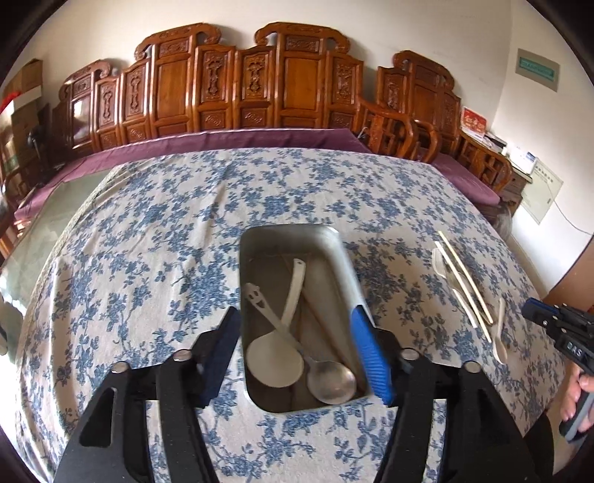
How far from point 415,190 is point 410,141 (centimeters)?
31.9 cm
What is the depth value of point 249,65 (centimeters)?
87.7 cm
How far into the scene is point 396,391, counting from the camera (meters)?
0.062 m
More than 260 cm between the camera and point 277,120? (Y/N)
N
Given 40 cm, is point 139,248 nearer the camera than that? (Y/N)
Y
